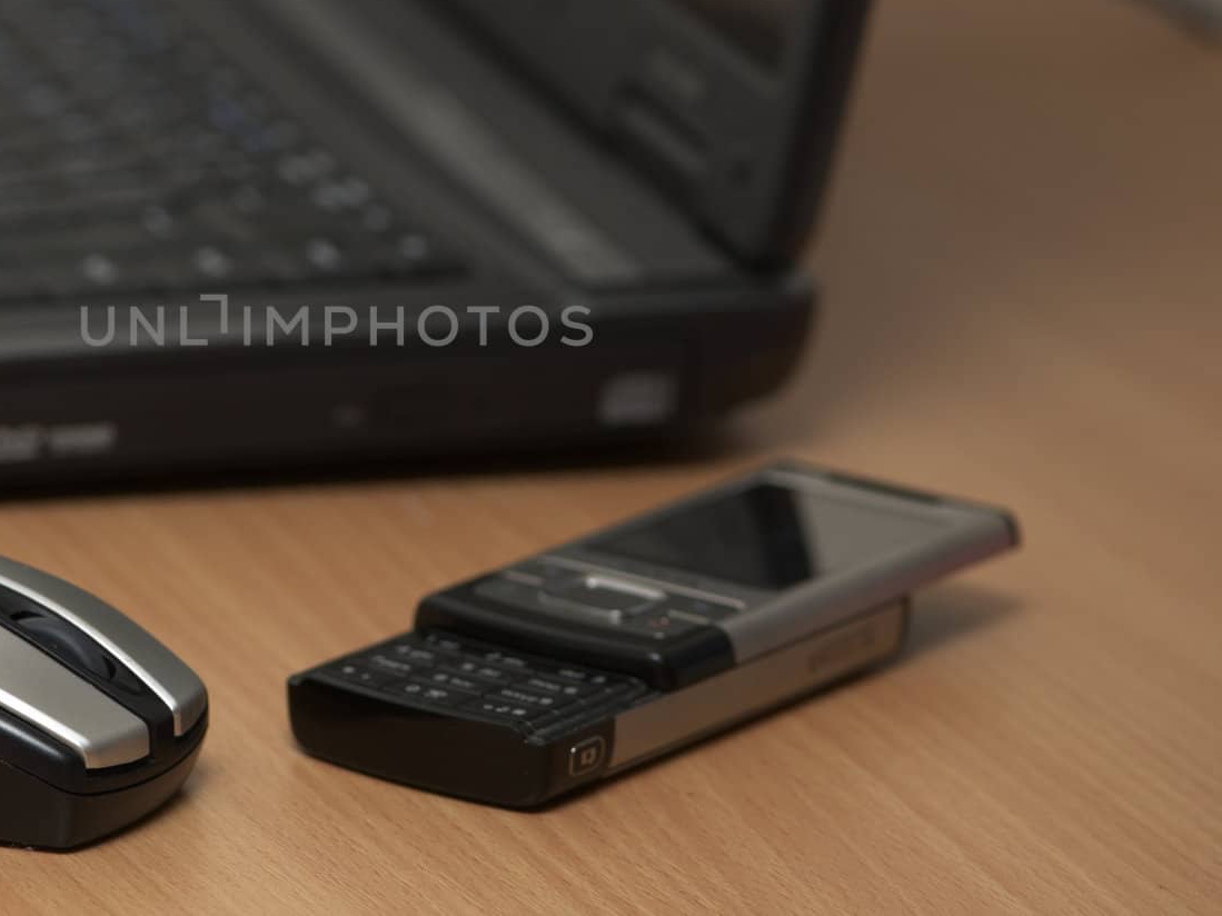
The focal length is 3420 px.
Input: How far does the phone keypad at (x=484, y=681) lie from the point of view of this shot? In inches, please.
Output: The phone keypad at (x=484, y=681) sits about 19.1in away.
Input: How far does the phone screen at (x=768, y=536) lie from the point of view of this shot? In inches, please.
Output: The phone screen at (x=768, y=536) sits about 20.6in away.
Input: How far does the mobile phone at (x=643, y=634) lie from the point of view of this shot? In inches, please.
Output: The mobile phone at (x=643, y=634) sits about 19.2in away.
Input: How far does the surface at (x=178, y=315) lie from the point of view of this shot? In inches, please.
Output: The surface at (x=178, y=315) sits about 21.7in away.
